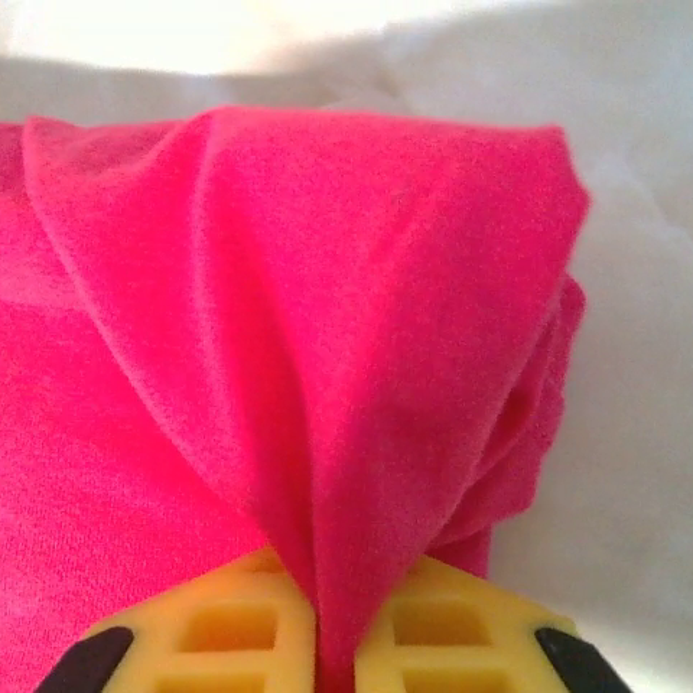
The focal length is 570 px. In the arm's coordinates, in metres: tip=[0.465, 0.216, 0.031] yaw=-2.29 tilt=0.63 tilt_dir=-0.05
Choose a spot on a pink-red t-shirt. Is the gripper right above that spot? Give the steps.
Pink-red t-shirt: pixel (337, 635)
Where the gripper would land: (374, 538)
Error right in the picture ≈ 0.011 m (as if seen from straight overhead; perspective puts the point's pixel left of the landing spot)
Error up in the picture ≈ 0.002 m
Picture right, in the arm's axes = (cos(yaw), sin(yaw)) = (cos(-2.29), sin(-2.29)) = (-0.659, -0.752)
Picture up, in the arm's axes = (-sin(yaw), cos(yaw)) = (0.752, -0.659)
Move = error right × picture right + error up × picture up = 0.011 × (-0.659, -0.752) + 0.002 × (0.752, -0.659) = (-0.006, -0.010) m
Goal = tip + move = (0.465, 0.216) + (-0.006, -0.010) = (0.459, 0.206) m
Length of the move = √((-0.006)² + (-0.010)²) = 0.012 m
Lined up (within 0.02 m)? 0.012 < 0.02, so yes
